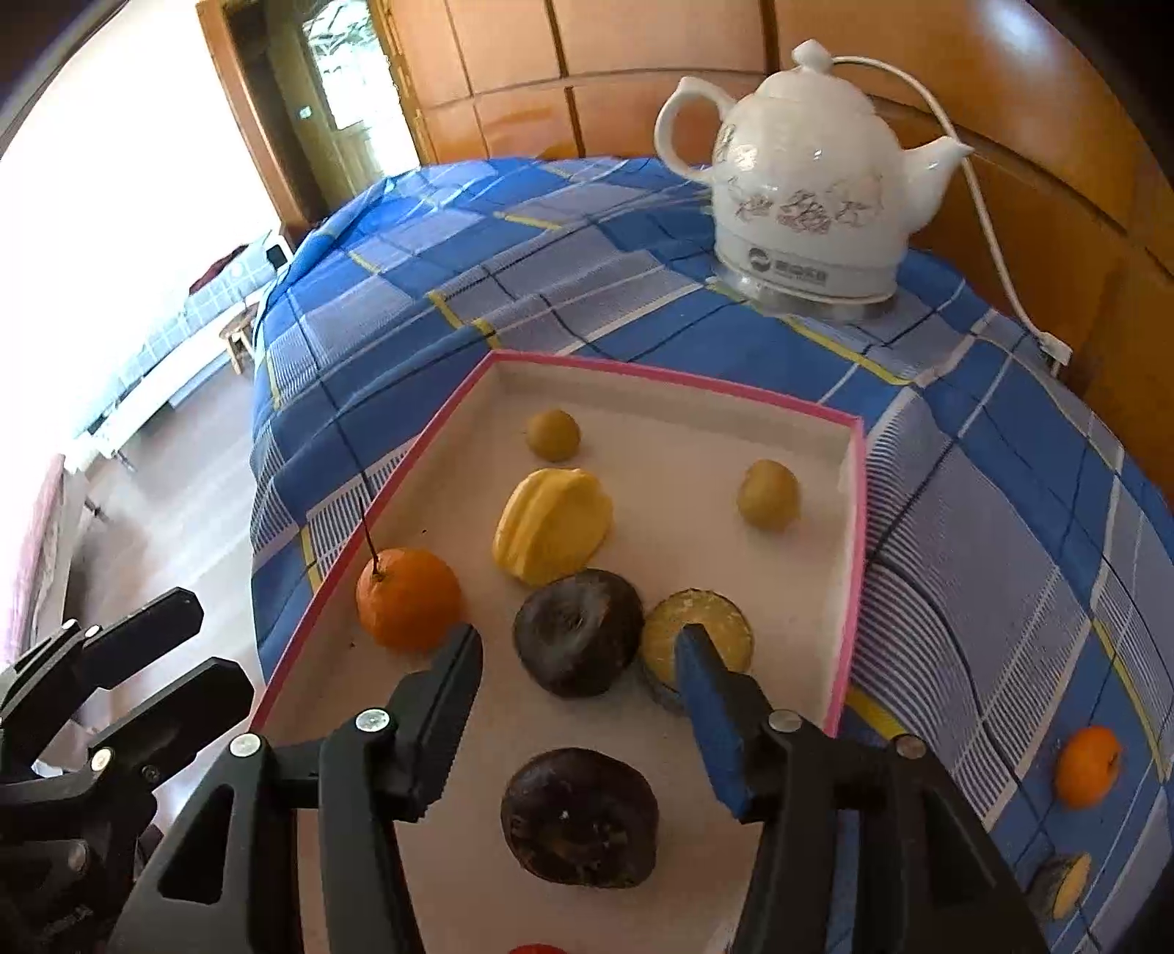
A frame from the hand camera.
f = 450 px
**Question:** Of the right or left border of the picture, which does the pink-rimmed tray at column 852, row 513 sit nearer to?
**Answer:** right

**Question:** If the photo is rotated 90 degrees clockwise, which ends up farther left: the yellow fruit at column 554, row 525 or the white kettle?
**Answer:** the yellow fruit

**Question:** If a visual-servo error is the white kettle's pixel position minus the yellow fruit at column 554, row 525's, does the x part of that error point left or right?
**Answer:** right

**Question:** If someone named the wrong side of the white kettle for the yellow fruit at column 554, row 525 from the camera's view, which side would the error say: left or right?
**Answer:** right

